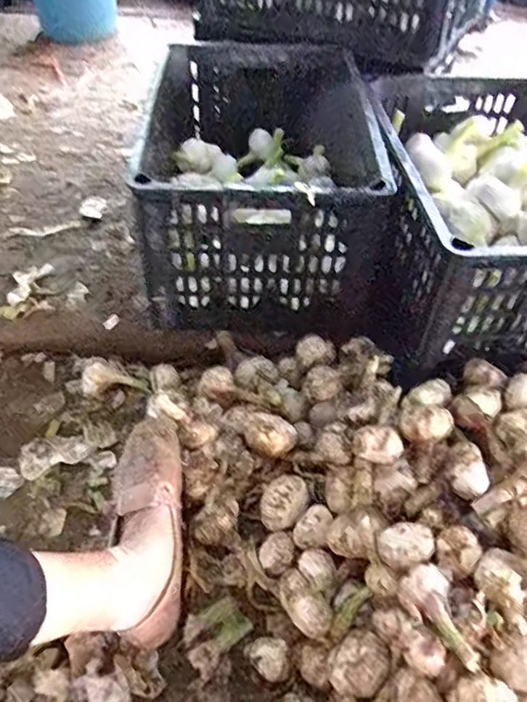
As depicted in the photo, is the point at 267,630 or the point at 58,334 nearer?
the point at 267,630

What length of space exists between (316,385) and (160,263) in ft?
0.820

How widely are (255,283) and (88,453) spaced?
1.028ft

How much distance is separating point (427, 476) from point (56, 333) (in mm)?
553

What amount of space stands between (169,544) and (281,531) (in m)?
0.128

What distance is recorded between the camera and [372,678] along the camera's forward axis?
19.77 inches

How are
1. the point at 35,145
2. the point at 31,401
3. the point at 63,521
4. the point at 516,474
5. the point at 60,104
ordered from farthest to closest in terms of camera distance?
1. the point at 60,104
2. the point at 35,145
3. the point at 31,401
4. the point at 63,521
5. the point at 516,474

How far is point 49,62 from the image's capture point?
4.790 ft

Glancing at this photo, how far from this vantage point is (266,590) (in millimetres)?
616

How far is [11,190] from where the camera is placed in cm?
98.3

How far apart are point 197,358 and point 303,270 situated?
0.684ft

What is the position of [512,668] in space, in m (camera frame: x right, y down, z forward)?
(0.216, 0.275, 0.473)

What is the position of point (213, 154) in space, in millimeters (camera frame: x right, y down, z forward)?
(-85, -331, 921)

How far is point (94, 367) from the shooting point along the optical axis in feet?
2.561

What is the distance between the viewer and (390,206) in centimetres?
62.4

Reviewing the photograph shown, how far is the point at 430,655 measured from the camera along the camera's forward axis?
1.572 ft

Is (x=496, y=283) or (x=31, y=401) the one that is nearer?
(x=496, y=283)

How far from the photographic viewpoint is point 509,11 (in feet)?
5.306

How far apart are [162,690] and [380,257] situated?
54.7cm

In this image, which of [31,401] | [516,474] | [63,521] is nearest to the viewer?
[516,474]

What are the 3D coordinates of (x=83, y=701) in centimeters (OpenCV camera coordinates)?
(-18.7, 36.6, 57.1)

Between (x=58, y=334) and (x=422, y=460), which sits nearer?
(x=422, y=460)

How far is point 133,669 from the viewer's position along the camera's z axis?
0.586 m
